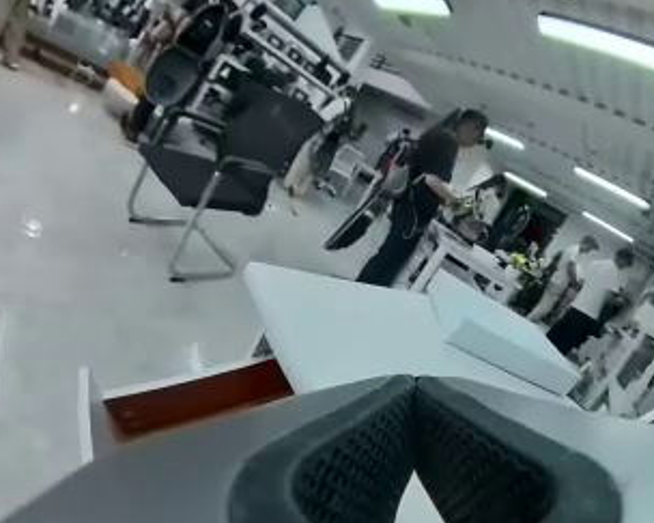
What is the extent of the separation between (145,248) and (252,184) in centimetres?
63.0

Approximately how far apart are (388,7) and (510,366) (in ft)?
13.139

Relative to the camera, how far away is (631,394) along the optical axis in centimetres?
108.0

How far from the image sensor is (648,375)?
100.1cm

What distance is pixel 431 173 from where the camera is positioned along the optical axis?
1791mm

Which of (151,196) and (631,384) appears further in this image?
(151,196)

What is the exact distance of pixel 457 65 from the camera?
3930 mm

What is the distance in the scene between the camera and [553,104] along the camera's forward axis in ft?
10.119

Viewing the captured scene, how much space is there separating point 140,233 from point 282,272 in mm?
1535

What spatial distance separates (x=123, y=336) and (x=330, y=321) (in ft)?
3.378

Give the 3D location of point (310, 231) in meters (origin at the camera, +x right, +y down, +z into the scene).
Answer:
(-0.168, -0.300, 3.326)

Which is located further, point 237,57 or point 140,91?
point 237,57

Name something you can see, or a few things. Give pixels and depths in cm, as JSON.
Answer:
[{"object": "drawer", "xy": [179, 392], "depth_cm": 46.8}]

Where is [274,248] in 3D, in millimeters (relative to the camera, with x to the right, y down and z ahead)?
(-399, -94, 2514)

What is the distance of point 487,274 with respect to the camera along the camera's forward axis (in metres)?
1.812

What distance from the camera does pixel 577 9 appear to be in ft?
5.359

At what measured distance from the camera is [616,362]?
1775mm

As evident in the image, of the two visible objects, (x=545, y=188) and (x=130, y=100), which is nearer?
(x=130, y=100)
